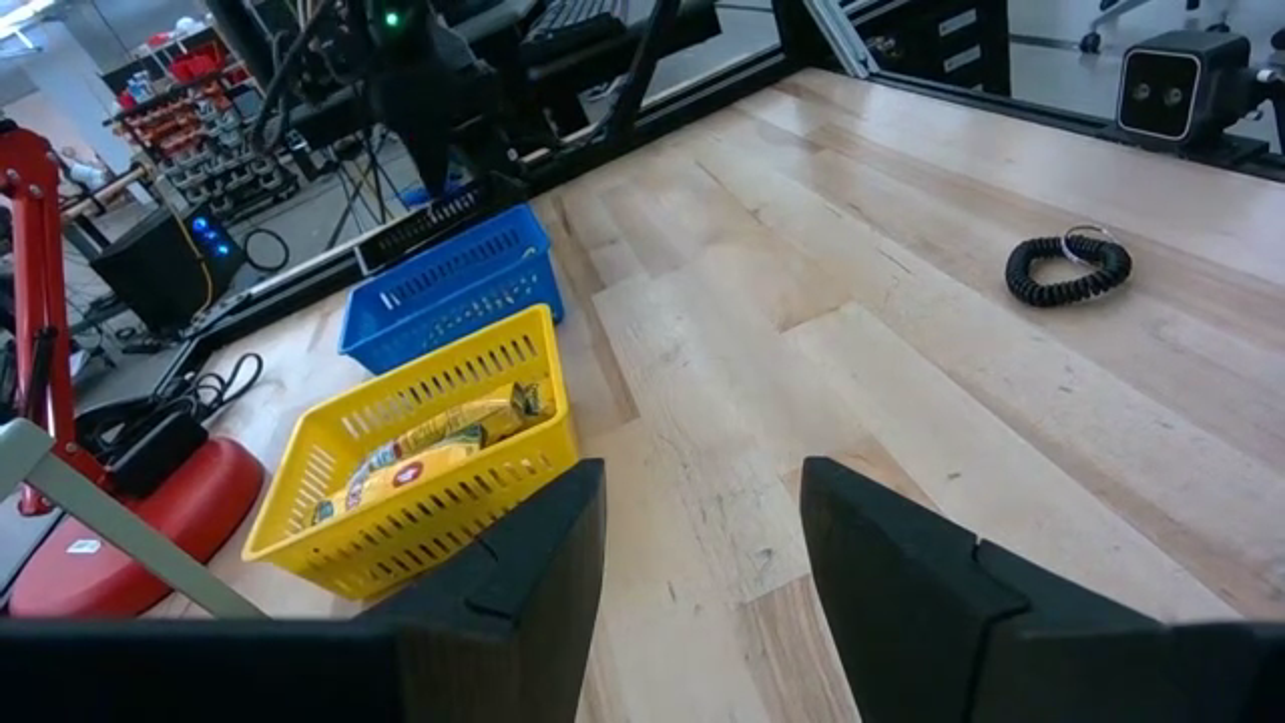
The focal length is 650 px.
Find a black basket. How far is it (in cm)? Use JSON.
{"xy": [492, 193], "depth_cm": 65.0}
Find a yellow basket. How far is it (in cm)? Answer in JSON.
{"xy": [382, 543], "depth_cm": 28.7}
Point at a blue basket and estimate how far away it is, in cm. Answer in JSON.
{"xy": [416, 320], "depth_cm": 41.4}
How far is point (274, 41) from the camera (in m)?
0.97
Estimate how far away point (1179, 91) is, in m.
0.33
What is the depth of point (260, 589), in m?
0.35
